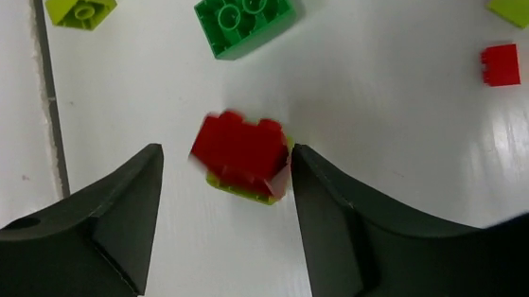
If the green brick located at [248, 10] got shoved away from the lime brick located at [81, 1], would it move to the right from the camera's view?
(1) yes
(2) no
1
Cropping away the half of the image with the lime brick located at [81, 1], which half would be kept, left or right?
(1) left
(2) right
2
